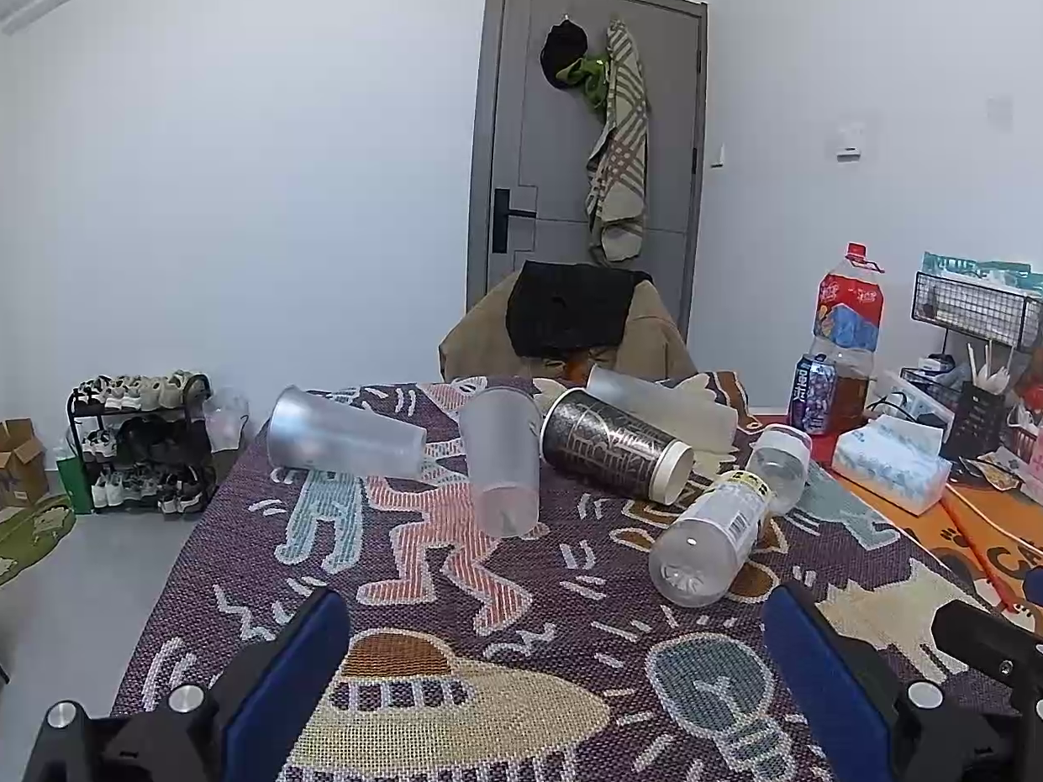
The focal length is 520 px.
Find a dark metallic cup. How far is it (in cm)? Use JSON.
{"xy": [595, 441], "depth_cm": 49.5}
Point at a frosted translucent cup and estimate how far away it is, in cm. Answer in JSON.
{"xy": [497, 422], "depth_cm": 49.2}
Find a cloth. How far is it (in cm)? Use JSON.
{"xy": [618, 165], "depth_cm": 162.6}
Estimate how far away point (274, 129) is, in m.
1.402
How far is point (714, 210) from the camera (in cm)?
178.6
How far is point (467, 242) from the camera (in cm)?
176.4
